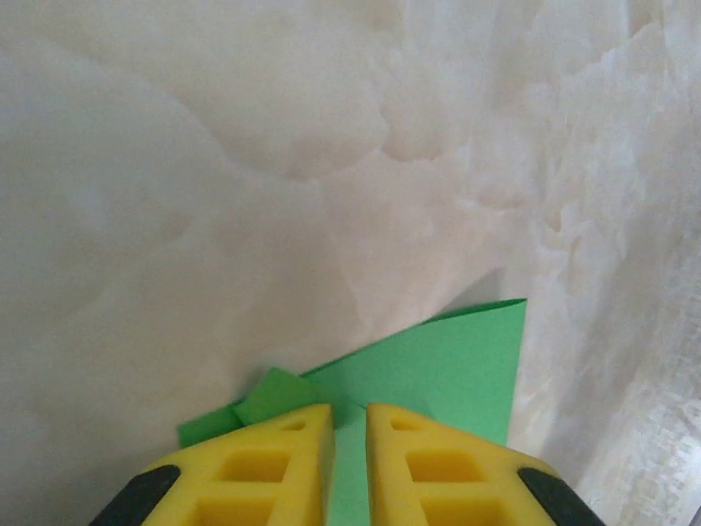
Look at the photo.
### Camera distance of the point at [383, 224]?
0.094 metres

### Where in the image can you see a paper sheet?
[449, 355]

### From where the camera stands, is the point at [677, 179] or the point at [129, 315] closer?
The point at [129, 315]

